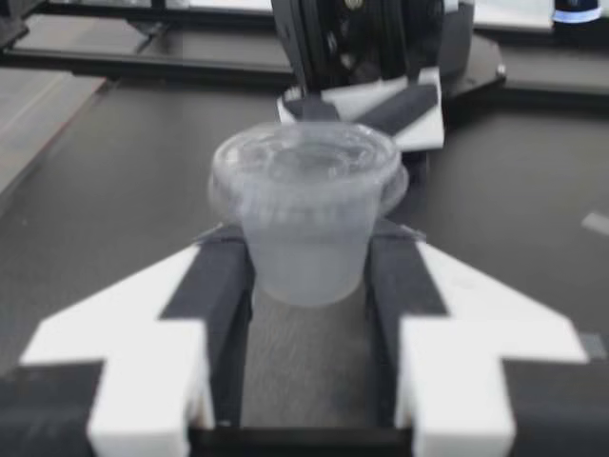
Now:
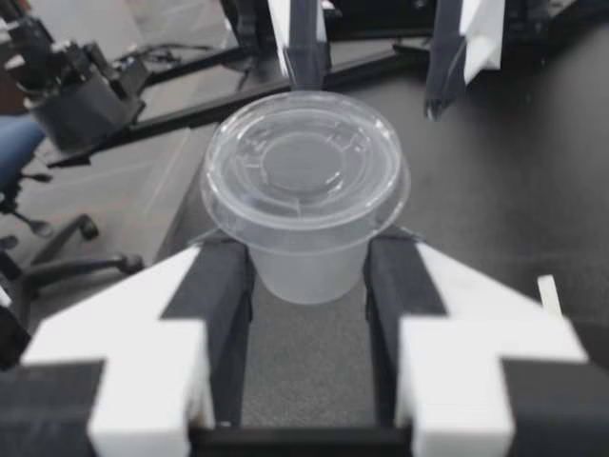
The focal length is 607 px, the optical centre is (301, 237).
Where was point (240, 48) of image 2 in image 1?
[153, 10]
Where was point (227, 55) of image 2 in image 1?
[138, 13]
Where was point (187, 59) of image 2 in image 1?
[91, 1]
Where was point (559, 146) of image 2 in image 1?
[442, 212]
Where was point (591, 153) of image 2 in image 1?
[470, 228]
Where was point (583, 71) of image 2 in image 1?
[477, 150]
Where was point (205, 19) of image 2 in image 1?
out of view
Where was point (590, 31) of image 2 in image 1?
[489, 115]
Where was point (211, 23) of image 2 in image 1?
out of view
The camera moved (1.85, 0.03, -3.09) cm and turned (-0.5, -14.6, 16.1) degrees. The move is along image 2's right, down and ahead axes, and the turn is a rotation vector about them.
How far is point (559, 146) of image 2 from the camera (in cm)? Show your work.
Same point in image 1: (442, 212)
Lens distortion: small
Without the rotation = (442, 212) rotated by (0.5, 14.6, -16.1) degrees = (602, 139)
Parallax in x = 602 - 559 = 43 px
Pixels from centre = 602 - 301 = 301 px
Depth = (focal length × move right - pixels from centre × move ahead) / parallax = (607 × 1.85 - 301 × (-3.09)) / 43 = (1122.95 - (-930.09)) / 43 = 2053.04 / 43 = 47.7 cm
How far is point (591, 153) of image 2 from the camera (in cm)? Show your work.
Same point in image 1: (470, 228)
Lens distortion: small
Without the rotation = (470, 228) rotated by (0.5, 14.6, -16.1) degrees = (640, 146)
Parallax in x = 640 - 591 = 49 px
Pixels from centre = 640 - 301 = 339 px
Depth = (focal length × move right - pixels from centre × move ahead) / parallax = (607 × 1.85 - 339 × (-3.09)) / 49 = (1122.95 - (-1047.51)) / 49 = 2170.46 / 49 = 44.3 cm
